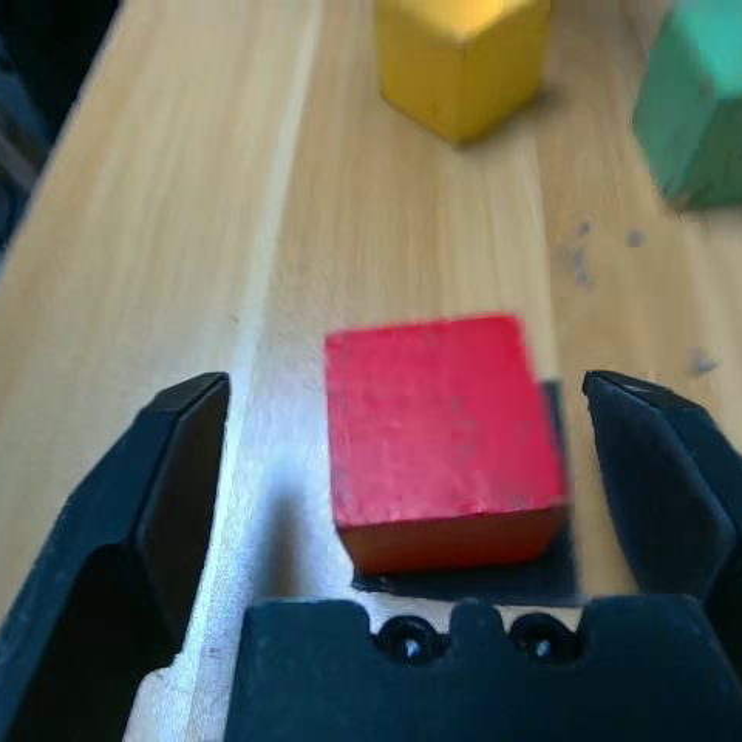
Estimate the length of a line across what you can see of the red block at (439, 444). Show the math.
Real size: about 3.7 cm
Endpoints: (332, 454), (552, 434)
Apparent size = sqrt((552 - 332)^2 + (454 - 434)^2) = 221 px
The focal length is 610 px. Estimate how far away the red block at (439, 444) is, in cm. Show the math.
Depth = focal length * real size / apparent size = 610 * 3.7 / 221 = 10.2 cm
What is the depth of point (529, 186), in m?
0.184
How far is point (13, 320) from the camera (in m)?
0.180
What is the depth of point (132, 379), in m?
0.163
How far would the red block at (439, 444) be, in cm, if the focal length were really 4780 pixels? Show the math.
Depth = focal length * real size / apparent size = 4780 * 3.7 / 221 = 80.0 cm
